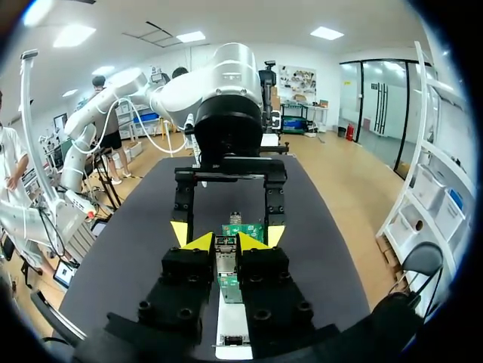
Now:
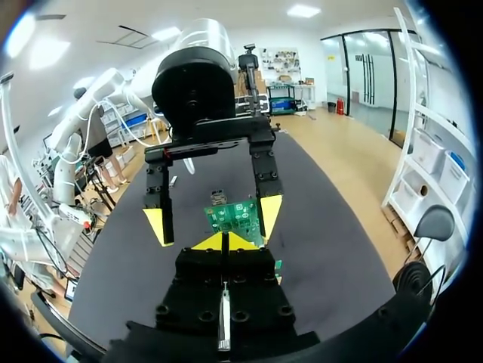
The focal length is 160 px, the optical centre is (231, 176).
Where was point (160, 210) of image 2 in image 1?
[186, 224]
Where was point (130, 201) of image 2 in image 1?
[140, 200]
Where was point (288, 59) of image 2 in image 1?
[306, 79]
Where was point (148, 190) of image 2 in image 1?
[176, 205]
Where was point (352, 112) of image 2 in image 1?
[360, 139]
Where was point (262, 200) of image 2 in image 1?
[269, 227]
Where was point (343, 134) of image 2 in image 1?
[348, 160]
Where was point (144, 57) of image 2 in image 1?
[165, 57]
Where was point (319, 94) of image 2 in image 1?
[331, 117]
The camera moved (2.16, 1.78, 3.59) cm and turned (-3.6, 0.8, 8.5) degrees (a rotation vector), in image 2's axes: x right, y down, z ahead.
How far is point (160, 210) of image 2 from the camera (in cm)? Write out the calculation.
In image 1: (186, 224)
Lens distortion: too large to triangulate
Depth by eye ≈ 13.6 cm
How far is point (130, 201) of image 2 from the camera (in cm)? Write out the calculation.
In image 1: (140, 200)
Lens distortion: too large to triangulate
Depth by eye ≈ 45.4 cm
